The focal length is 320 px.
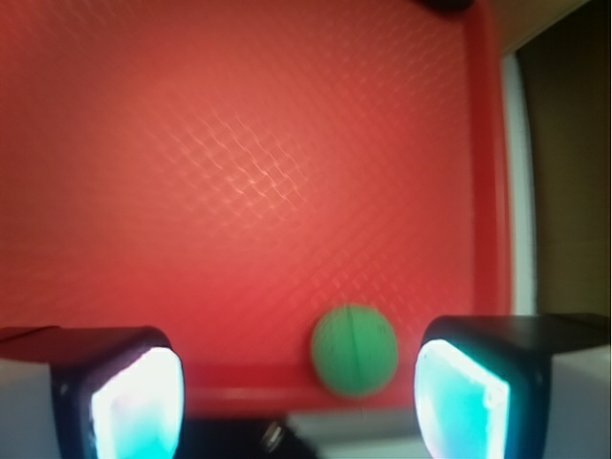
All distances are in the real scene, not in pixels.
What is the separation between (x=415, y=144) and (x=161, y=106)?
0.153 metres

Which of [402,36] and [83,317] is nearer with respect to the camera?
[83,317]

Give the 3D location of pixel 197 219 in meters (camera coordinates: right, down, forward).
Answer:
(-0.049, -0.008, 0.165)

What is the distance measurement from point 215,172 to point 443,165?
0.471ft

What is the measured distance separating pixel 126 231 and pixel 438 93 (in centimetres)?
21.1

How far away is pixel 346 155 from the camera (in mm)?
188

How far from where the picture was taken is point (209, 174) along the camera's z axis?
169 millimetres

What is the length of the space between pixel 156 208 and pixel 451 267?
0.579 ft

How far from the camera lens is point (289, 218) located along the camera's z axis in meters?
0.177

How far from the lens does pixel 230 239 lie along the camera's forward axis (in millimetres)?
168

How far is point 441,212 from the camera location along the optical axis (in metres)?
0.198

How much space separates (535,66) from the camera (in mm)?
216

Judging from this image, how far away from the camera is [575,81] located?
0.189 meters

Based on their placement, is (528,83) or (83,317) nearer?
(83,317)

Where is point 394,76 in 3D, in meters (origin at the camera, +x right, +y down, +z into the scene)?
(0.068, -0.103, 0.201)

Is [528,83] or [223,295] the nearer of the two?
[223,295]

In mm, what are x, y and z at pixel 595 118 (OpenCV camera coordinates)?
(196, -75, 179)

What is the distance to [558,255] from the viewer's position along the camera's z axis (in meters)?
0.205

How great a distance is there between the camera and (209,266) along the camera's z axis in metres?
0.165

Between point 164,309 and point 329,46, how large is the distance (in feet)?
0.598

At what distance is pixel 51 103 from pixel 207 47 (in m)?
0.089
